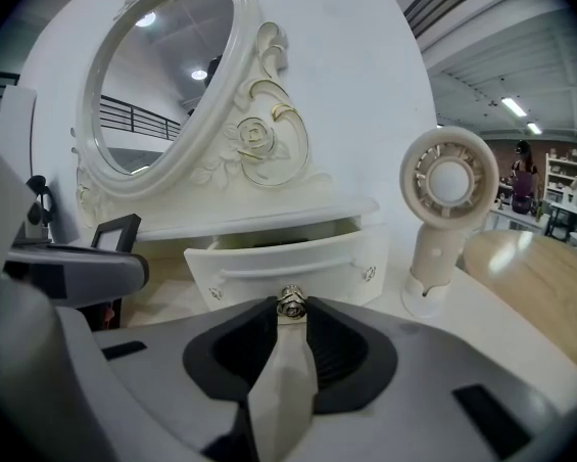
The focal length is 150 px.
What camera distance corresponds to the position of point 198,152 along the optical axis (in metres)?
0.218

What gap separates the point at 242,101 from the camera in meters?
0.195

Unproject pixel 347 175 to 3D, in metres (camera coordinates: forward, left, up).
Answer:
(0.252, -0.105, 0.098)

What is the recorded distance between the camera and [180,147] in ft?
0.673

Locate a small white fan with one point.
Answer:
(443,213)

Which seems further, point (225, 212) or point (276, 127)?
point (225, 212)

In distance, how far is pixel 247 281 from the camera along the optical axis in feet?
0.389

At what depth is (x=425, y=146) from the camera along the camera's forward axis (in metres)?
0.074

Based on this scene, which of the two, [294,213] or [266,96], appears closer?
[294,213]

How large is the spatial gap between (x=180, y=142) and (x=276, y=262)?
0.838ft

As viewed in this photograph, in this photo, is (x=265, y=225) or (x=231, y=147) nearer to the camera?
(x=265, y=225)

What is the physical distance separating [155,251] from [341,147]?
1.362 feet

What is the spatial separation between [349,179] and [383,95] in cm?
19.8

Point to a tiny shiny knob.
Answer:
(291, 302)

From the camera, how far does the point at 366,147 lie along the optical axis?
24.2cm

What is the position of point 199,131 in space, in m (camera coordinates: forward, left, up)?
(0.200, 0.143, 0.158)

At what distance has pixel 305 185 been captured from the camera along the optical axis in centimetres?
24.4

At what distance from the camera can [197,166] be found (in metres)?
0.230

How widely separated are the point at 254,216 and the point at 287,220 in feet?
0.094

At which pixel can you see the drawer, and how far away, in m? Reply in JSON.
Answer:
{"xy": [284, 264], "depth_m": 0.110}
